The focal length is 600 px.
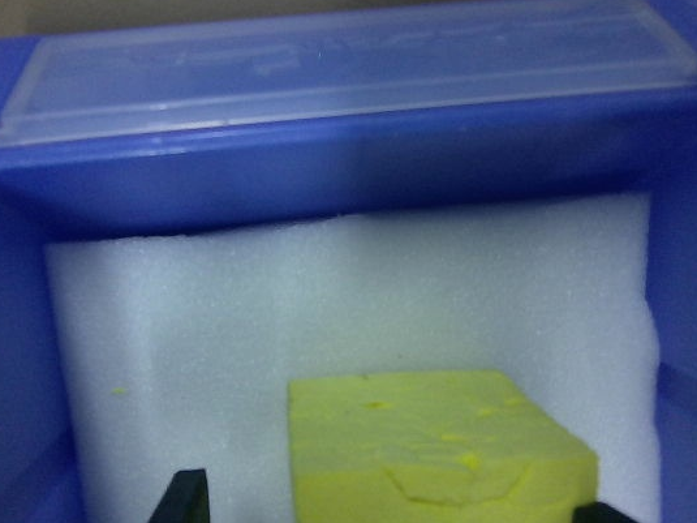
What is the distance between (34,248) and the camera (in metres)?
0.157

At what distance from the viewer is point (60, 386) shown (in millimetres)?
165

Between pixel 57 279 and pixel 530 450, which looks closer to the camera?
pixel 530 450

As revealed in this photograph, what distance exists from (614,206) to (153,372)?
0.460 feet

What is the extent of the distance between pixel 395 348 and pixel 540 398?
0.046 m

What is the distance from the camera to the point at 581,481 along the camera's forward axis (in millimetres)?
121

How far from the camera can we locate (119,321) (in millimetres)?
167

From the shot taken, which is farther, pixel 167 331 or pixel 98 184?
pixel 167 331

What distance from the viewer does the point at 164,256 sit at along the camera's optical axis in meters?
0.167

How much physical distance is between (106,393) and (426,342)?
0.303 ft

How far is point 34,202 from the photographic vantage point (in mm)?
145

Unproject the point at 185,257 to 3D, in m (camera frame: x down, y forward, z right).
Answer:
(-0.001, 0.168, -0.045)

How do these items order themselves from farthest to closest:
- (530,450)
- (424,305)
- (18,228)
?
(424,305) > (18,228) > (530,450)

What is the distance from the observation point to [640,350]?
0.594 feet

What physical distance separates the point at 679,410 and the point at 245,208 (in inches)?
5.38

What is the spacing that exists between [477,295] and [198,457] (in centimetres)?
9.3

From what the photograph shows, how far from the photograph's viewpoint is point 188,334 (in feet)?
0.557

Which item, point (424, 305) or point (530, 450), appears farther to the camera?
point (424, 305)

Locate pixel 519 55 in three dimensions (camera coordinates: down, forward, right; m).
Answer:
(-0.048, 0.140, 0.039)

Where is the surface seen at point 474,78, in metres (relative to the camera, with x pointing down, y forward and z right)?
(-0.041, 0.135, 0.028)

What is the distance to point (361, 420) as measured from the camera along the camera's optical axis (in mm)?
143

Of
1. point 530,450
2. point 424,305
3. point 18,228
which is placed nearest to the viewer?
point 530,450

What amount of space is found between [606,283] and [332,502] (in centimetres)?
10.7
